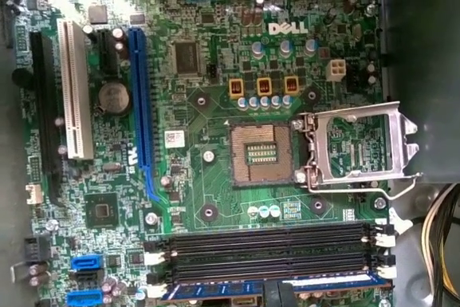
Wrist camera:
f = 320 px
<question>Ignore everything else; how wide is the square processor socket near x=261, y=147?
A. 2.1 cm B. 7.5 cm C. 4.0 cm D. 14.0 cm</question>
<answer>C</answer>
